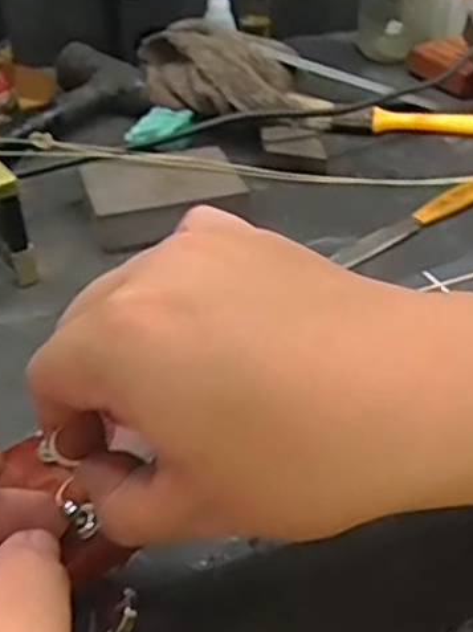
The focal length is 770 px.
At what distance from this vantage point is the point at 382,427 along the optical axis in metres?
0.195

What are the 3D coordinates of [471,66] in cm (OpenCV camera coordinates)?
(20.2, -21.3, 66.5)

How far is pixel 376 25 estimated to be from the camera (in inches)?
29.91

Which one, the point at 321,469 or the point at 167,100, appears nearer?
the point at 321,469

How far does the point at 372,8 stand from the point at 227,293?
2.063 ft

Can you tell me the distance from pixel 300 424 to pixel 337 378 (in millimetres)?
15

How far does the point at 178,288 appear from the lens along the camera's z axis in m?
0.210

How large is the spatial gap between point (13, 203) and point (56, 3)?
0.315 meters

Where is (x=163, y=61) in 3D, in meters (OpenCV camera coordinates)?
(-0.058, -0.205, 0.636)

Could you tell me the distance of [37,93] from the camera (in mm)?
674

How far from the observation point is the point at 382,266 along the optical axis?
0.485 m

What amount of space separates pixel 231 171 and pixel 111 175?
7.9 cm

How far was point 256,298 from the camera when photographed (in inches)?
8.28

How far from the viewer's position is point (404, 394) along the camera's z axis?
0.645 ft

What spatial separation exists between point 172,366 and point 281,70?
494mm

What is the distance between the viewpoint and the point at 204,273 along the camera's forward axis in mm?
217

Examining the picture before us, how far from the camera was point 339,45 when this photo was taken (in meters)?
0.791

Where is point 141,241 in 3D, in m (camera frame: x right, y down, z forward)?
(-0.060, -0.046, 0.492)
